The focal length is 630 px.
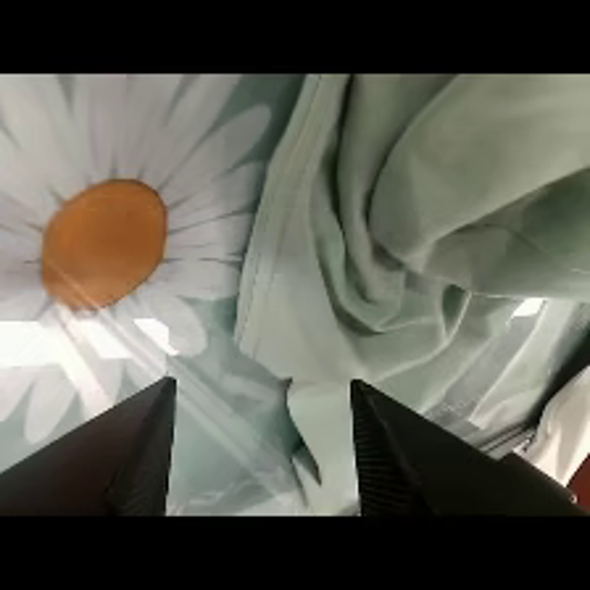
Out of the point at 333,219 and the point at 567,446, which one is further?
the point at 567,446

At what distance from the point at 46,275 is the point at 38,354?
24 millimetres

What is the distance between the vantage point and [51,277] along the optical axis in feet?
0.527

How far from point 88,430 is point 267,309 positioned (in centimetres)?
14.2

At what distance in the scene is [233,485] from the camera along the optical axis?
282 mm

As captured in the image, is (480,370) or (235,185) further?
(480,370)

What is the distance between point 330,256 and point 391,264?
0.105 ft

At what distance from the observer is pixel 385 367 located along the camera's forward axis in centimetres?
29.7

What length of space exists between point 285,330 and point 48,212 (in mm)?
113

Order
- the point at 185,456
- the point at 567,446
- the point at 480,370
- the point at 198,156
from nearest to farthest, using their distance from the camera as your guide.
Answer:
the point at 198,156 → the point at 185,456 → the point at 480,370 → the point at 567,446

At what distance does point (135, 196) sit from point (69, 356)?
0.049 m

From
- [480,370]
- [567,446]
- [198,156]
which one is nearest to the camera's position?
[198,156]

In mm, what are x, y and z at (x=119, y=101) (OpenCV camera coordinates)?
(-37, -49, 152)

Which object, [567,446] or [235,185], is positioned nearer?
[235,185]

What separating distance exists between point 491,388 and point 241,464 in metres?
0.304

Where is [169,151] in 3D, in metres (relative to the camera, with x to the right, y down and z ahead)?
(-0.028, -0.041, 0.169)

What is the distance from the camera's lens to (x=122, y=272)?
0.578 ft

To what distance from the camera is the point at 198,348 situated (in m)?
0.217

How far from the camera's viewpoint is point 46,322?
16.6 centimetres

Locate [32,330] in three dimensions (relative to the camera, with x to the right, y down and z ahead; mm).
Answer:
(-63, 7, 164)

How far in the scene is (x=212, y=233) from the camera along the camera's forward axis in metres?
0.194

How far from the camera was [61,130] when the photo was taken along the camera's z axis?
0.145 metres

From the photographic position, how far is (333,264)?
0.789 ft
